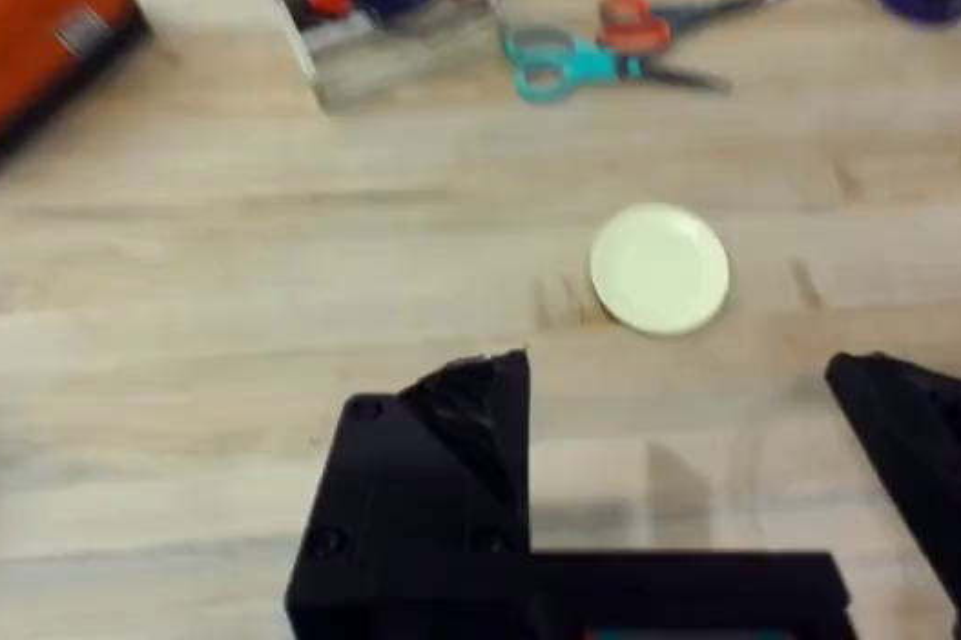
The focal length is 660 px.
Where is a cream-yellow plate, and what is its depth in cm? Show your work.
Location: (657, 250)
Endpoints: (591, 268), (728, 268)
Size in pixels = 728 - 591 = 137 px
Actual size ≈ 11.4 cm
Depth = focal length × actual size / size in pixels = 660 × 11.4 / 137 = 54.9 cm
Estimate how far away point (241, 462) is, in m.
0.49
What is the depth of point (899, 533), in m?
0.50
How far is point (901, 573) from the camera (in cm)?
49.2
